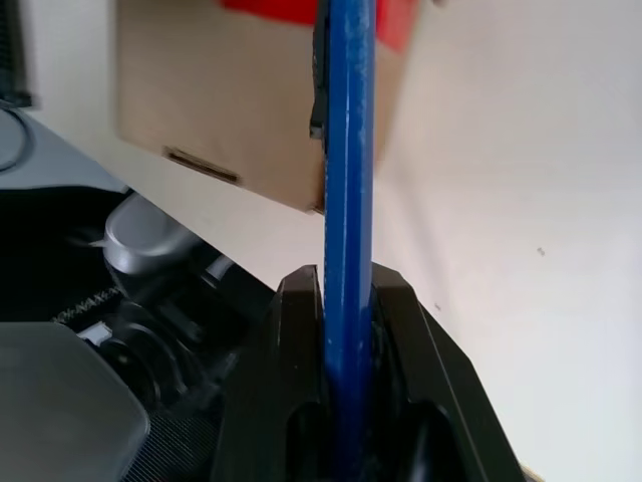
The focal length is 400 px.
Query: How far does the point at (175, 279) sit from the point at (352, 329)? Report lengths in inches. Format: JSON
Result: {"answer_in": 15.0}
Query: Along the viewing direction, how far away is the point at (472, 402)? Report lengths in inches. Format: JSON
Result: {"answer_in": 2.3}
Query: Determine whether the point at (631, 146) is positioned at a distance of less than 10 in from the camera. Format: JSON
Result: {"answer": true}
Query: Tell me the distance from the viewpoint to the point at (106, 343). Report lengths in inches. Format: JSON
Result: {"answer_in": 13.2}
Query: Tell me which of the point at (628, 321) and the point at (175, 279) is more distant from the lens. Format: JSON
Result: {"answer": "point at (175, 279)"}
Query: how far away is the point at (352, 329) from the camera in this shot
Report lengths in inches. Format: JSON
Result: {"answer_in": 2.5}
